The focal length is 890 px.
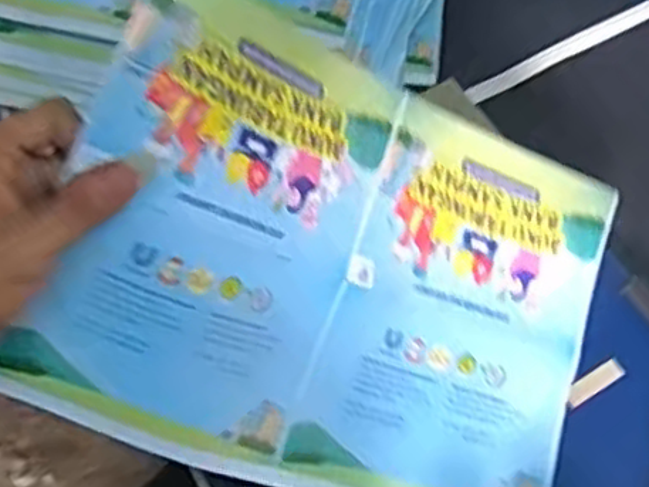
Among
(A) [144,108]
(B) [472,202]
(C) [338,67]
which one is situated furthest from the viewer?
(B) [472,202]

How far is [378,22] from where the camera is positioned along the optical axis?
2.098 ft

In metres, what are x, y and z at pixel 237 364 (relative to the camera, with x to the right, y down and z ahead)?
(-0.042, 0.061, 0.453)

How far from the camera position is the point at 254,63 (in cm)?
42.5

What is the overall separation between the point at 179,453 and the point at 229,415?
1.29 inches

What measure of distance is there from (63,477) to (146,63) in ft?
3.67

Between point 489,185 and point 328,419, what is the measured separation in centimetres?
16.1

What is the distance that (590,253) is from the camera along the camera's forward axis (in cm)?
52.5

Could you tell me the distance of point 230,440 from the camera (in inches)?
18.13

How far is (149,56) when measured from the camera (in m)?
0.40

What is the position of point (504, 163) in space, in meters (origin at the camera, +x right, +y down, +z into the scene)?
(0.105, -0.046, 0.510)

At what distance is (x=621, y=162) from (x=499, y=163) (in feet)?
0.55

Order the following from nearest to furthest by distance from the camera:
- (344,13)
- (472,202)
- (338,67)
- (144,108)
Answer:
(144,108) < (338,67) < (472,202) < (344,13)

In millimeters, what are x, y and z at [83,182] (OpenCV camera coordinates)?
(-103, -26, 402)

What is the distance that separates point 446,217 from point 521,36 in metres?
0.26

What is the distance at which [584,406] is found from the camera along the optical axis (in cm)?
51.0

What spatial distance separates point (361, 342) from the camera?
48.8cm

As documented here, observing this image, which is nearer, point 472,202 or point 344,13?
point 472,202

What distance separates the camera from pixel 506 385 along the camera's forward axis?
0.50m

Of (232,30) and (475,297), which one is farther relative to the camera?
(475,297)

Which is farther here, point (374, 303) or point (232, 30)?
point (374, 303)

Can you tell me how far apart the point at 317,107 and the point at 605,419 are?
0.25m

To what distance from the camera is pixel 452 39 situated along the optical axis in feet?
2.27
